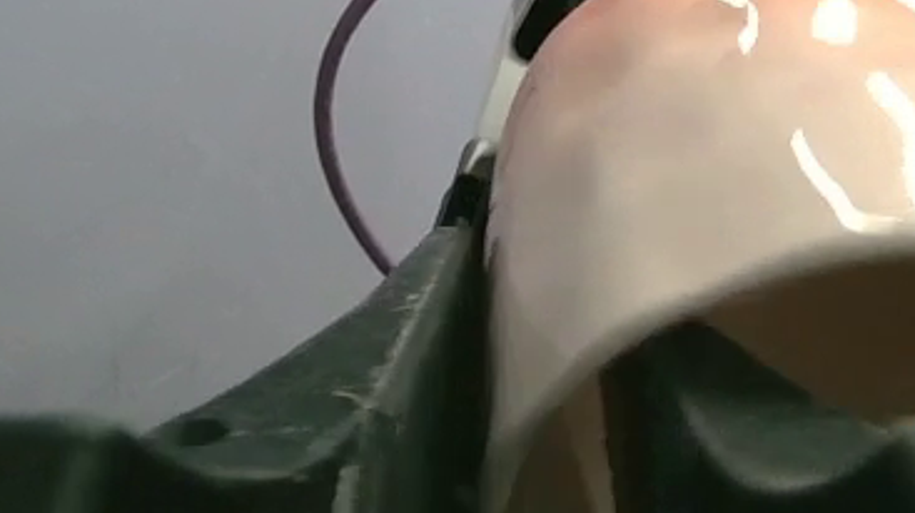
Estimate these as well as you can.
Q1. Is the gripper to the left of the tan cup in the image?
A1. Yes.

